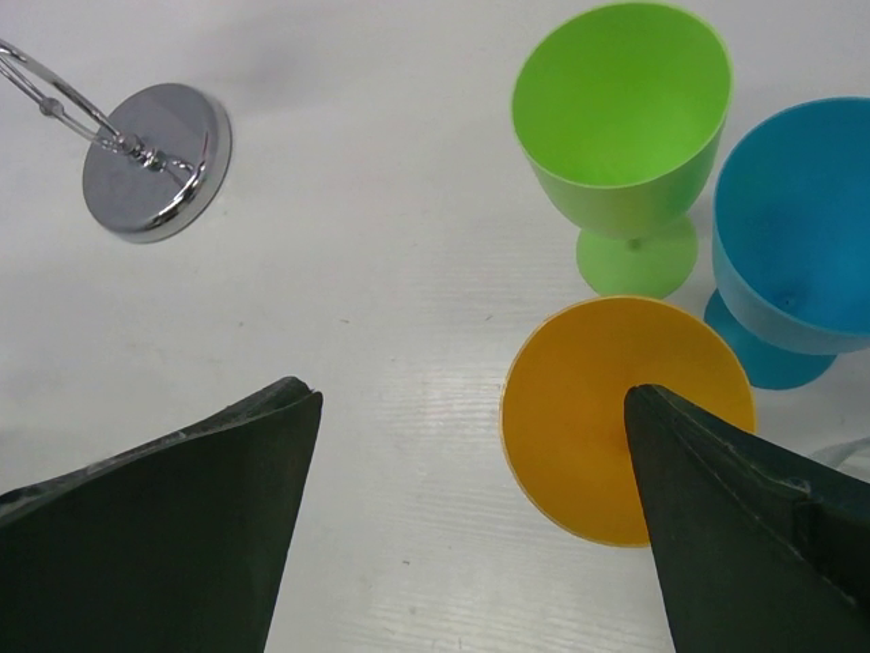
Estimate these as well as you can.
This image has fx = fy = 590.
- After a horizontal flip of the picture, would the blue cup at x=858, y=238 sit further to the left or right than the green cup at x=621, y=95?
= left
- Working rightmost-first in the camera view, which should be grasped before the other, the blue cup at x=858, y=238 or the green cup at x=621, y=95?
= the blue cup
